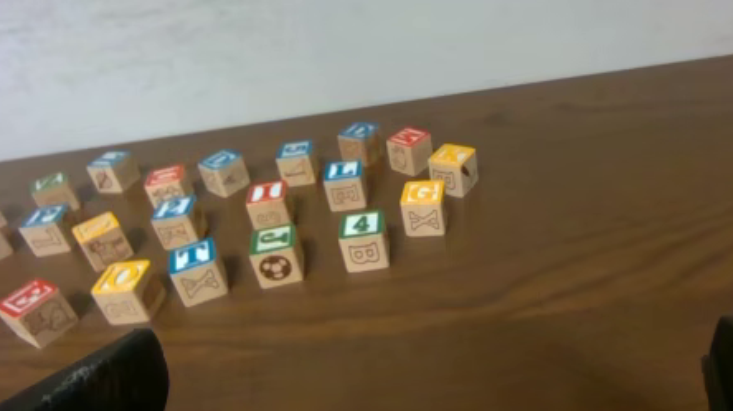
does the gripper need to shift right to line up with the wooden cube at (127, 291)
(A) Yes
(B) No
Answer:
(B)
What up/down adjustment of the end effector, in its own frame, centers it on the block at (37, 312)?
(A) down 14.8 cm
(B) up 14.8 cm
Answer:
(A)
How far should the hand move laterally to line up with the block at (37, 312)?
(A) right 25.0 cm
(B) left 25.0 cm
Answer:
(B)
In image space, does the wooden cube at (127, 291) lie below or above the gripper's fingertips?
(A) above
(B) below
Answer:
(A)
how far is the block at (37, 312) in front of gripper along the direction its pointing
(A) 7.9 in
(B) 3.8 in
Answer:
(A)
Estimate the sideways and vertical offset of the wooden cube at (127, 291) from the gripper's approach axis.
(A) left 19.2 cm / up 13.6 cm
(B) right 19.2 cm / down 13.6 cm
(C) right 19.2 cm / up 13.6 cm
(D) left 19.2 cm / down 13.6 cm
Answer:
(D)
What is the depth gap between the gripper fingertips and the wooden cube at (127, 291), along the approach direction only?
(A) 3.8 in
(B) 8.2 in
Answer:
(B)
